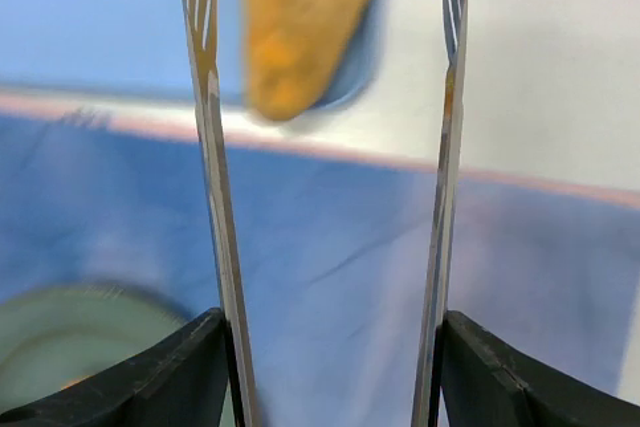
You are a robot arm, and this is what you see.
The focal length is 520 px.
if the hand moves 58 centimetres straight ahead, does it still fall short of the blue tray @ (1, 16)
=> no
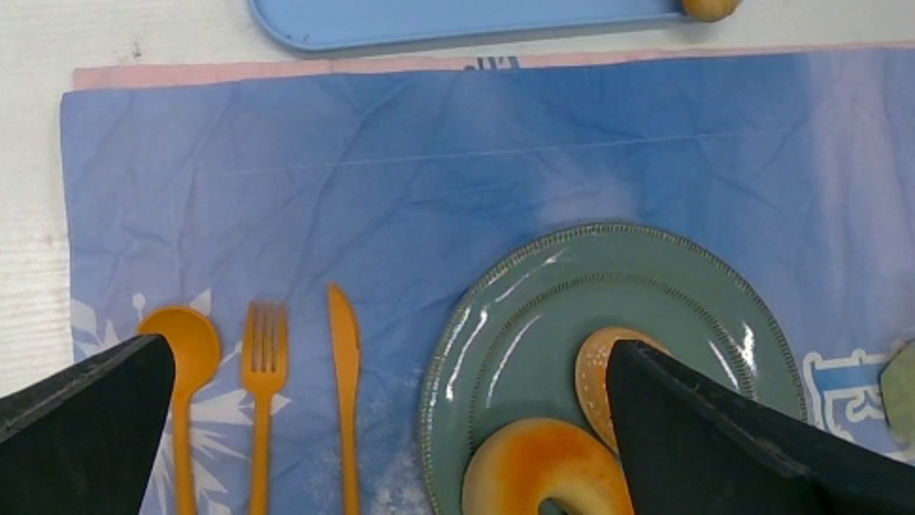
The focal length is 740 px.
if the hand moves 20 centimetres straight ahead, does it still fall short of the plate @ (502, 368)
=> no
